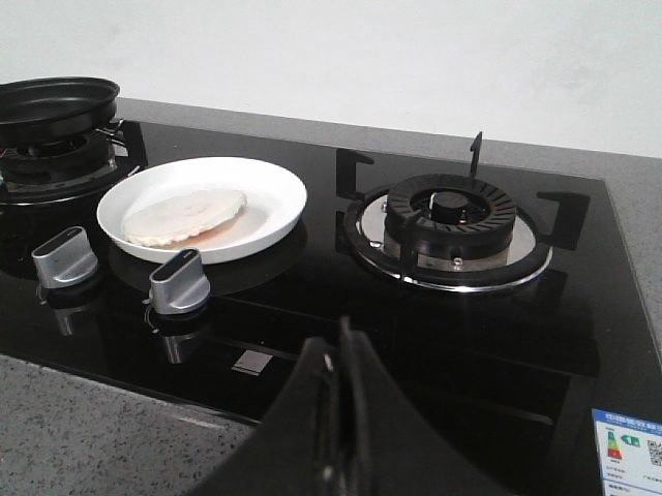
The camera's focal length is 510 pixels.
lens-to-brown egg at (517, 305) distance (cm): brown egg not found
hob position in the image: (310, 300)
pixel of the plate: (270, 181)
